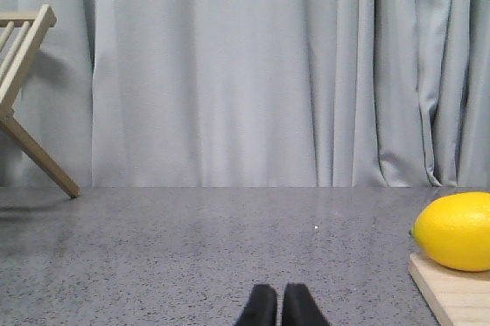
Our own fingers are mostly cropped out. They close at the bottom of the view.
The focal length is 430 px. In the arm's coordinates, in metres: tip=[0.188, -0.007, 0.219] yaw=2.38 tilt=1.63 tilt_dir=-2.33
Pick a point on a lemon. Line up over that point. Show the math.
Lemon: at (473, 231)
Where the gripper would land: below the image
Offset right in the image ≈ 0.153 m
Offset up in the image ≈ 0.209 m
Image right, in the arm's axes = (cos(yaw), sin(yaw)) = (cos(2.38), sin(2.38)) = (-0.724, 0.690)
Image up, in the arm's axes = (-sin(yaw), cos(yaw)) = (-0.690, -0.724)
Move = offset right × image right + offset up × image up = 0.153 × (-0.724, 0.690) + 0.209 × (-0.690, -0.724) = (-0.255, -0.046) m
Goal = tip + move = (0.188, -0.007) + (-0.255, -0.046) = (-0.067, -0.053) m
Length of the move = √((-0.255)² + (-0.046)²) = 0.259 m
Lined up to begin with (within 0.02 m)? 0.259 ≥ 0.02, so no
